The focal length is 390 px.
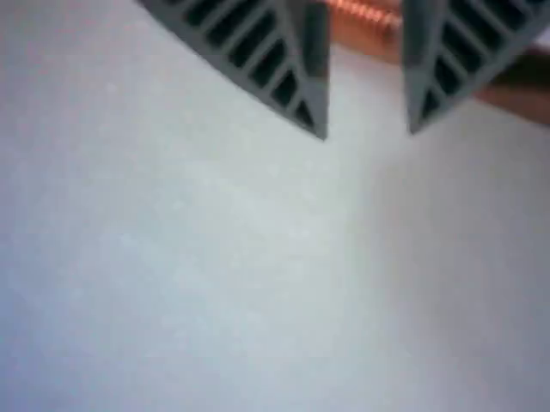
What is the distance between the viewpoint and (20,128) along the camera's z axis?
109mm

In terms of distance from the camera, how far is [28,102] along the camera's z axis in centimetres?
10.9

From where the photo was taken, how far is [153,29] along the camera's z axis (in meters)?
0.12

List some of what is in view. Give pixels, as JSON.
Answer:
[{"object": "copper-threaded bolt", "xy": [361, 15]}]

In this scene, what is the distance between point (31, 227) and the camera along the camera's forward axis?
11.5 cm

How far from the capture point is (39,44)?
0.353 feet
